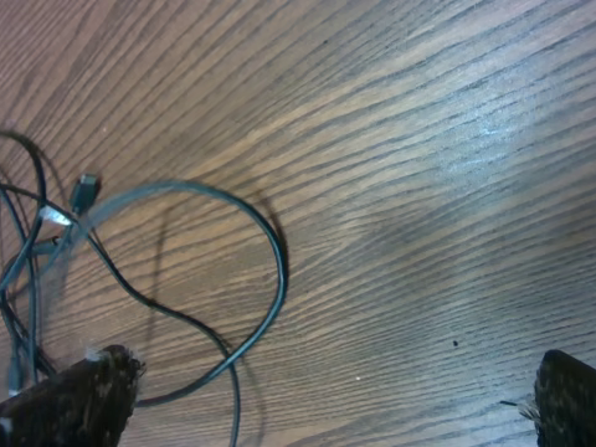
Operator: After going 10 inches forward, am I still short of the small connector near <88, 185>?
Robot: No
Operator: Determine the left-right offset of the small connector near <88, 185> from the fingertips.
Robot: Taken left-right from the claw, the small connector near <88, 185> is located 17.1 centimetres to the left.
